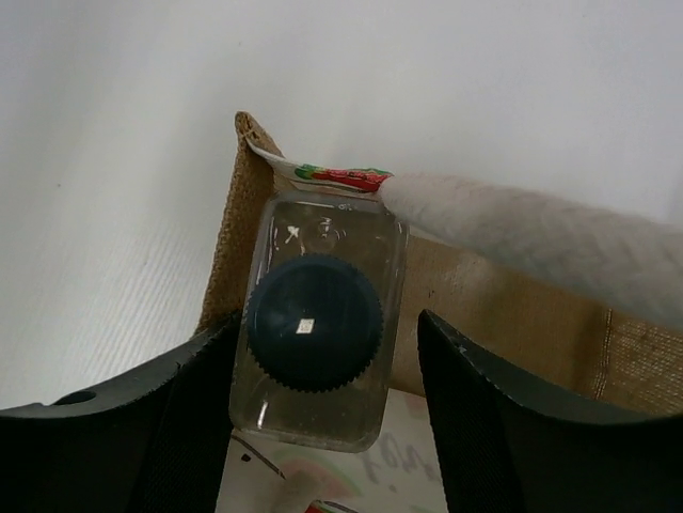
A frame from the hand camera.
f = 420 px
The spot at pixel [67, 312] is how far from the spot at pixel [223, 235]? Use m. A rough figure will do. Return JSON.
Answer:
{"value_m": 0.22}
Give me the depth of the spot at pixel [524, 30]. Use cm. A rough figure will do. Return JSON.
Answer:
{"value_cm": 30}
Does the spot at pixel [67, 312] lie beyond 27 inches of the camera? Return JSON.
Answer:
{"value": false}
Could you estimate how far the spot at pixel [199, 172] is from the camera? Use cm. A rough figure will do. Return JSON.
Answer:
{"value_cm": 29}
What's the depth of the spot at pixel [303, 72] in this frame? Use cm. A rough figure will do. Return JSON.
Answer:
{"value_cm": 30}
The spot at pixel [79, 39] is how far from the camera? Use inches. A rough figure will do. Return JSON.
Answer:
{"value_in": 12}
